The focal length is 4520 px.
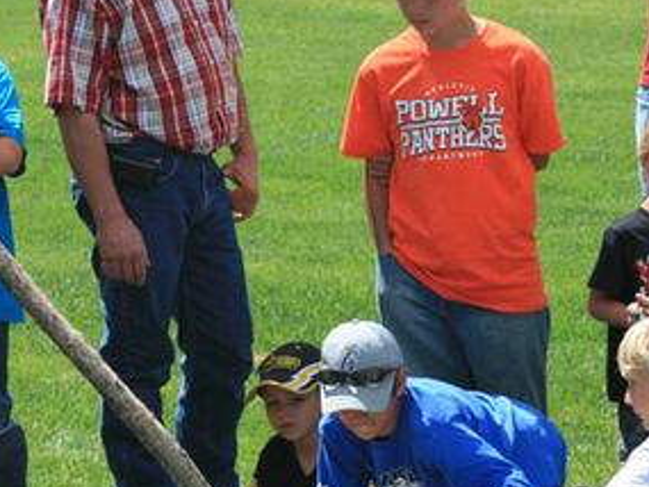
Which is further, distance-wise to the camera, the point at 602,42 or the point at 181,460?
the point at 602,42

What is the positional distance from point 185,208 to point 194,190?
0.08m

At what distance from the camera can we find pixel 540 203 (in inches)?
1136

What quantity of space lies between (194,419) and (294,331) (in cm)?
734

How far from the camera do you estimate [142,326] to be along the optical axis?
1448cm

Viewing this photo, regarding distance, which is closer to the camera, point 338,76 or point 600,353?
point 600,353

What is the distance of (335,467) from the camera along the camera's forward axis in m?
13.4

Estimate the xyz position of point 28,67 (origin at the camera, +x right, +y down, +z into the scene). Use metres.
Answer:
(-2.58, -1.54, 39.29)

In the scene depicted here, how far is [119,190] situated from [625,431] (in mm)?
1821

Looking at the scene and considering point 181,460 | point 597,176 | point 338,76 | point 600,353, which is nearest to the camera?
point 181,460

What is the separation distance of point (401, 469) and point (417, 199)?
5.23ft

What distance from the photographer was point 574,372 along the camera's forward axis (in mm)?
20476

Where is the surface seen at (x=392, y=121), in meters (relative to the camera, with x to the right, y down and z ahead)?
(0.23, -0.40, 14.91)

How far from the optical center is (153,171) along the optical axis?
14.5 meters

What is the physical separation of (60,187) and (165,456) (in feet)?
59.0

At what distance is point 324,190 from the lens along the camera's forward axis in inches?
1207

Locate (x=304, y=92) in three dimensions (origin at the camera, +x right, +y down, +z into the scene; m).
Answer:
(-0.17, -1.29, 38.44)

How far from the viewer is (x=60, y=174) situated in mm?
31637

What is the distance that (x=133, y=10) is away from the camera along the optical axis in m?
14.4

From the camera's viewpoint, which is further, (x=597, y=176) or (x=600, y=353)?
(x=597, y=176)

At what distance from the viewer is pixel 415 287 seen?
1480 cm

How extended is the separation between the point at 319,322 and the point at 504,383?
805 centimetres

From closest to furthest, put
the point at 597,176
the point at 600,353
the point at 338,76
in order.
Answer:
the point at 600,353 → the point at 597,176 → the point at 338,76
